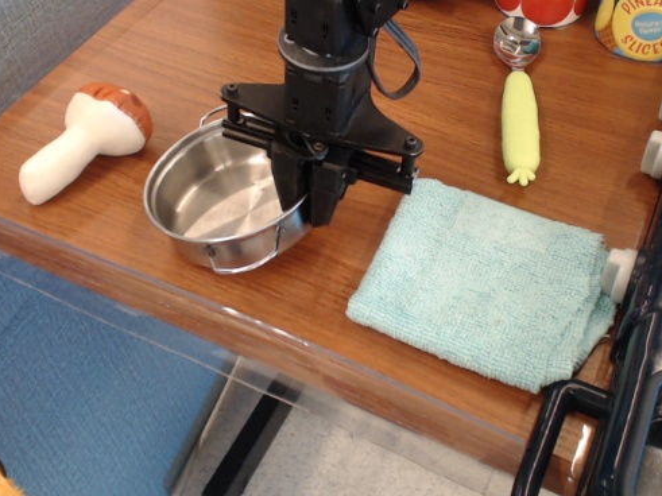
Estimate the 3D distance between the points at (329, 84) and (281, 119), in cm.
3.9
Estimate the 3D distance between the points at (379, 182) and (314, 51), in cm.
8.0
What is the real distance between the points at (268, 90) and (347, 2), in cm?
8.7
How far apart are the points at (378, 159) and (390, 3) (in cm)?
8.3
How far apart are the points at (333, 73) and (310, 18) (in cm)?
2.5
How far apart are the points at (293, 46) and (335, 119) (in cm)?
4.0
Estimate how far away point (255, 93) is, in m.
0.397
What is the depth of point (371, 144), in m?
0.379
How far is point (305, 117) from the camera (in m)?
0.377
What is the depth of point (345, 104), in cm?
37.2
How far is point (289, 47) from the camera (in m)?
0.351
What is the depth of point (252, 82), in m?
0.402
